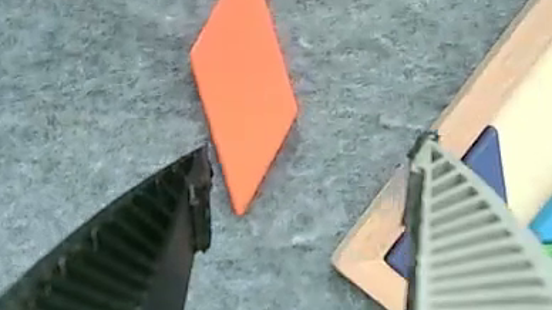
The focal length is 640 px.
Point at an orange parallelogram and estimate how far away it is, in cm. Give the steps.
Position in the image: (245, 80)
Edge pixels: (199, 95), (288, 70)
Size in pixels = sqrt((288 - 199)^2 + (95 - 70)^2) = 92 px
True size ≈ 2.6 cm
Distance from the camera = focal length * true size / size in pixels = 640 * 2.6 / 92 = 18.1 cm
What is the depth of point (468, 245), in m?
0.095
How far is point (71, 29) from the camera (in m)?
0.194
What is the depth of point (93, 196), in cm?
19.3
